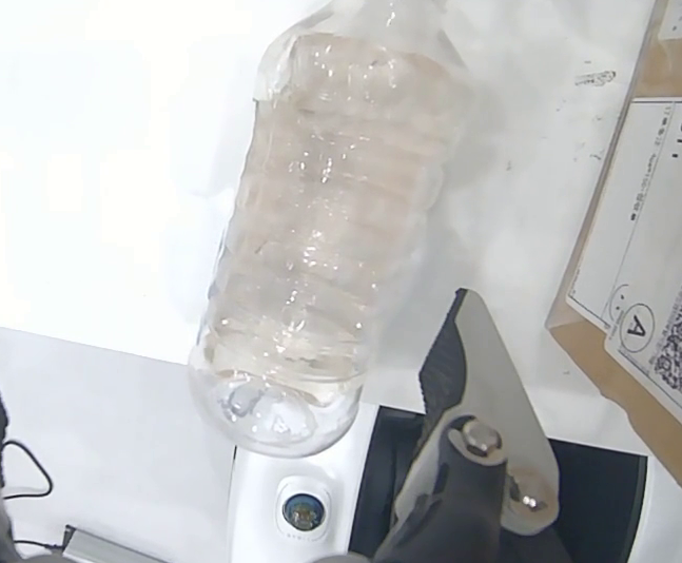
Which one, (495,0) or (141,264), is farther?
(141,264)

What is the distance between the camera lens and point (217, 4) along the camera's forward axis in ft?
0.59

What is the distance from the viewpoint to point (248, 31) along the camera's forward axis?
185mm

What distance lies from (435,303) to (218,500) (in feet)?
3.27

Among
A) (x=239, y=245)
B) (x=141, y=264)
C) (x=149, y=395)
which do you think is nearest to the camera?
(x=239, y=245)

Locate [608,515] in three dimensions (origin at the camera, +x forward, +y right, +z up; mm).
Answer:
(646, 296, -262)

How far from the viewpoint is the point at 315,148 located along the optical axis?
15.0 cm

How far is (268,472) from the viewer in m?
0.60

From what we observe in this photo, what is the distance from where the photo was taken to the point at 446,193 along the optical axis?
0.21 m

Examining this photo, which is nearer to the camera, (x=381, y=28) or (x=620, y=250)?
(x=381, y=28)

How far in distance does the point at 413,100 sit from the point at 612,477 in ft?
2.02

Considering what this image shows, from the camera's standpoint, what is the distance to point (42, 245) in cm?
21.2

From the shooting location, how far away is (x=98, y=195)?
205mm

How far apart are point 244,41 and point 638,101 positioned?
0.456 ft

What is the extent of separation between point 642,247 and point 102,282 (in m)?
0.21

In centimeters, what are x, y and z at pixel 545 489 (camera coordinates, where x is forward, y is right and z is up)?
(9.9, 3.5, -3.6)

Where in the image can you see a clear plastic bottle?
(327, 216)

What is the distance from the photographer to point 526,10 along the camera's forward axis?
0.19 m
